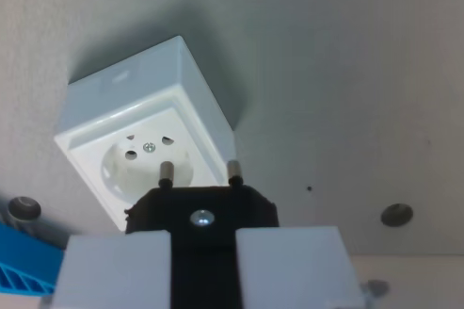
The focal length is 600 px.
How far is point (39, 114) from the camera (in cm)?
30.0
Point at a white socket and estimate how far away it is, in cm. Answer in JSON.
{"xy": [146, 111], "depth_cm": 24.5}
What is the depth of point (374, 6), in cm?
26.7
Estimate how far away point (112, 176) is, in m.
0.265
